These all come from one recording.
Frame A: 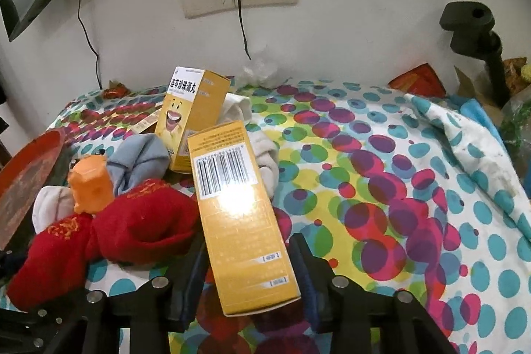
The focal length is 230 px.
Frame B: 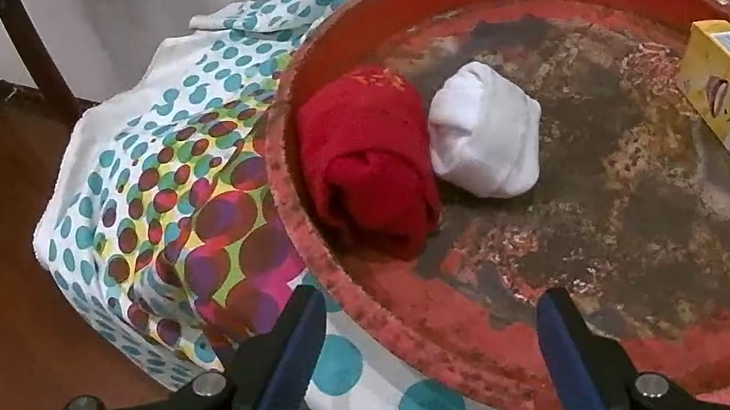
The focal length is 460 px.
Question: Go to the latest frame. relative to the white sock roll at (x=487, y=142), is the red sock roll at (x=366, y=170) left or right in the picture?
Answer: Left.

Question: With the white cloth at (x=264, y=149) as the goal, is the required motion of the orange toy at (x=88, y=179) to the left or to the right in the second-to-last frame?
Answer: Right.

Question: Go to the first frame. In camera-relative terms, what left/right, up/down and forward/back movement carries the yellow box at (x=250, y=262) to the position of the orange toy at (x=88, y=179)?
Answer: 0.13 m to the left; 0.03 m up; 0.06 m forward.

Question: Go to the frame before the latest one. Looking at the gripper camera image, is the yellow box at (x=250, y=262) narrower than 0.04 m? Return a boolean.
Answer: True

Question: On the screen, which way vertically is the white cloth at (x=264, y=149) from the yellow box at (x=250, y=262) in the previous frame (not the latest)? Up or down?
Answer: Up.

